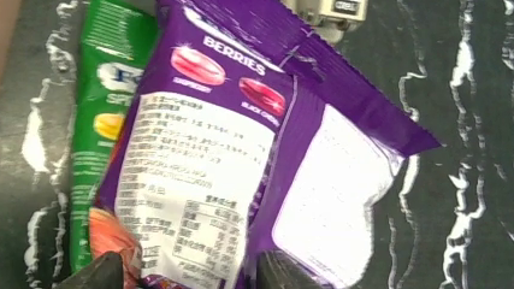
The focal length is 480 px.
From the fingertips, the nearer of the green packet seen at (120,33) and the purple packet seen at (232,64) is the purple packet.
